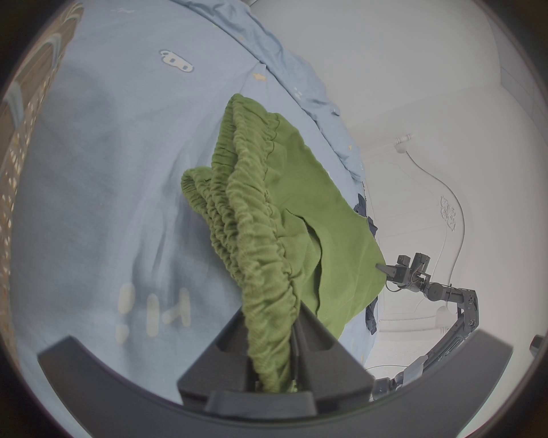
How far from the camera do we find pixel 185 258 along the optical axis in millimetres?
90

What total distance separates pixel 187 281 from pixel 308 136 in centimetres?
39.9

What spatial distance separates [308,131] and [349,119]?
148.3 centimetres

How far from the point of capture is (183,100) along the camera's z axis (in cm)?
10.6

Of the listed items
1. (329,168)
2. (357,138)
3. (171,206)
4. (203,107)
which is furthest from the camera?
(357,138)

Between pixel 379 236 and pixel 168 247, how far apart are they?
43.86 inches

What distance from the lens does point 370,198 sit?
3.261ft

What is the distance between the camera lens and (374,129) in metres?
1.182

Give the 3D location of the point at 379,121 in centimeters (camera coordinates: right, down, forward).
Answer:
(110.6, -102.5, 116.2)

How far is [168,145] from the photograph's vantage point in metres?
0.093

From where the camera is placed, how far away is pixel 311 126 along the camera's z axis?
15.82 inches

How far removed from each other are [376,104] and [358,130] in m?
0.355

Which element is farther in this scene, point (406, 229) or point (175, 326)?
point (406, 229)

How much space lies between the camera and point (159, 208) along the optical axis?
8.2 cm

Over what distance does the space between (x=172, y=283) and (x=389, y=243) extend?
1.104 metres

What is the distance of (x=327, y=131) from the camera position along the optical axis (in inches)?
18.94

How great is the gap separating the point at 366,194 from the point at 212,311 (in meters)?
1.229

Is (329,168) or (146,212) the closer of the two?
(146,212)

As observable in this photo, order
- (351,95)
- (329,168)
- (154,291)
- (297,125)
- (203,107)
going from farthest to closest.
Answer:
(351,95) > (329,168) > (297,125) > (203,107) > (154,291)

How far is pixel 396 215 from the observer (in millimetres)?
823

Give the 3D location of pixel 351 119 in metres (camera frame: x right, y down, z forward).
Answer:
(0.858, -1.103, 1.323)

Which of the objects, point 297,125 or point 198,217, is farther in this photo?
point 297,125

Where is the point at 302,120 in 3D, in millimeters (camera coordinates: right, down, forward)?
(76, -264, 348)
